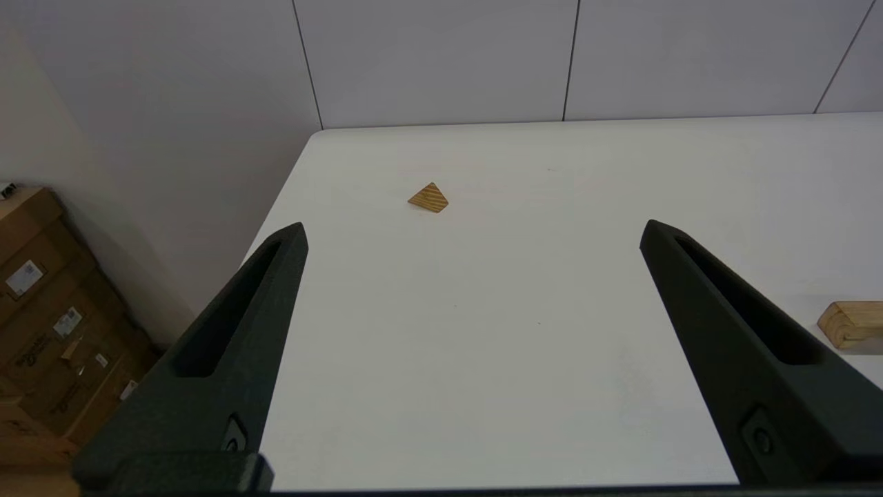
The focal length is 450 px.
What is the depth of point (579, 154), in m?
0.65
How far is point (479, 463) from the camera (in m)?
0.32
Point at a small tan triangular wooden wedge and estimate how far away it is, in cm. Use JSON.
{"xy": [850, 322], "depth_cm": 35.9}
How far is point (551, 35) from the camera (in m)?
0.64
